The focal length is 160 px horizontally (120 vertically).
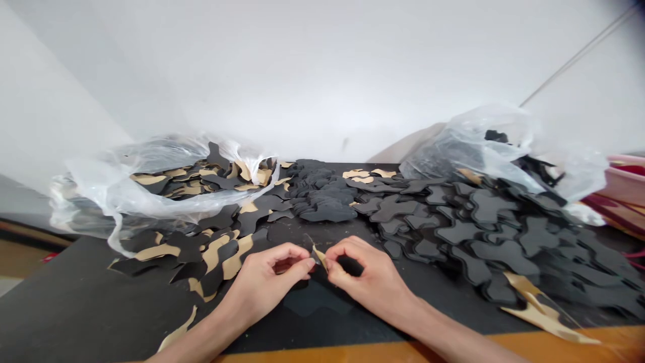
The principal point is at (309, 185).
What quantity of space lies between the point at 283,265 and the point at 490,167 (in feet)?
1.59

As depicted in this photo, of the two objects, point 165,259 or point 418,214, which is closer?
point 165,259

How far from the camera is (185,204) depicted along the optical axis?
0.908ft

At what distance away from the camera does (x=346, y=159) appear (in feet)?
1.87

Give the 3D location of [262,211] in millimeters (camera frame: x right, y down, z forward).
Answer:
(-105, 79, 357)

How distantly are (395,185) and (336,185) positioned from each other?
0.17m

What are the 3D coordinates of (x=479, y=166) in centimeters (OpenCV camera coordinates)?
(37.6, -5.5, 34.9)

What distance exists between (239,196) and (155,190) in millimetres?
144

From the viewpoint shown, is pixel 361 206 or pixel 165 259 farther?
pixel 361 206

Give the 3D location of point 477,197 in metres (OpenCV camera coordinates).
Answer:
(0.303, 0.031, 0.285)

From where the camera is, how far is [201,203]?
30.3 centimetres

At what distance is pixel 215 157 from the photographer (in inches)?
15.16

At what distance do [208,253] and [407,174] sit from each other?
583mm

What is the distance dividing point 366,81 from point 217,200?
0.64 metres

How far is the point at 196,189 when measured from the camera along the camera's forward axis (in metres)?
0.36

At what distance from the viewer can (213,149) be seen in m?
0.38

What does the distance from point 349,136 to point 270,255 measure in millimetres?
522

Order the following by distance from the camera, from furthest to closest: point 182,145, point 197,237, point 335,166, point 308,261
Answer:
point 335,166, point 182,145, point 197,237, point 308,261

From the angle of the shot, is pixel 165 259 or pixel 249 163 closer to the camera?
pixel 165 259

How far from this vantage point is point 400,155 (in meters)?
0.61

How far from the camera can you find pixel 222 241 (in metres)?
0.28

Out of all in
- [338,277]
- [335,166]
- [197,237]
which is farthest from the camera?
[335,166]

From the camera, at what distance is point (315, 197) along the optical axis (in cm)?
35.3
